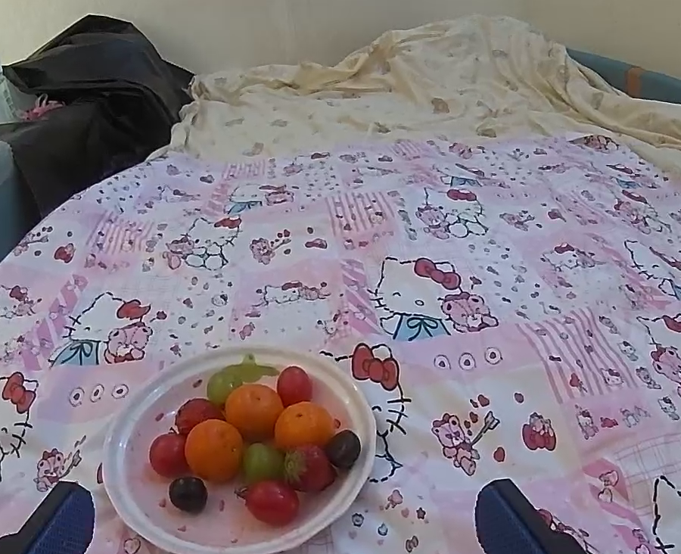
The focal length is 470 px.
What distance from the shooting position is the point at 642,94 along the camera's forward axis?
94.0 centimetres

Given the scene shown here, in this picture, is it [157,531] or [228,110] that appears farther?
[228,110]

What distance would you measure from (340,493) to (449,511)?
7.2cm

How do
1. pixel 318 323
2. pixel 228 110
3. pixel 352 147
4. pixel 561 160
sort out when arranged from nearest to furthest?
pixel 318 323
pixel 561 160
pixel 352 147
pixel 228 110

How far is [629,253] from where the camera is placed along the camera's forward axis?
1.648 ft

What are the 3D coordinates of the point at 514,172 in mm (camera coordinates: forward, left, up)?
(734, -292, 180)

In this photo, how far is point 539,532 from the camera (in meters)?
0.08

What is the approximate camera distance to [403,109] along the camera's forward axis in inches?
47.05

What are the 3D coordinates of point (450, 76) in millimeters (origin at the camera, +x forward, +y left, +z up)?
(1317, -346, 619)

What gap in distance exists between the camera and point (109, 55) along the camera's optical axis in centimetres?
110.9

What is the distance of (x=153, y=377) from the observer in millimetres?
359

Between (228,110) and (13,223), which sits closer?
(13,223)

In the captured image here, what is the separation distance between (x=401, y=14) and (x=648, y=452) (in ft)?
5.35

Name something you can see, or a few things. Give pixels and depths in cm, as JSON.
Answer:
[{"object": "fruit plate", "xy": [151, 518], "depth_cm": 25.7}]

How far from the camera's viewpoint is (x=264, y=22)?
1462 mm

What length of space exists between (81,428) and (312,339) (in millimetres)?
217

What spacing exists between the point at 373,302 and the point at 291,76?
1.22m

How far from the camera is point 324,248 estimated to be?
0.56 metres
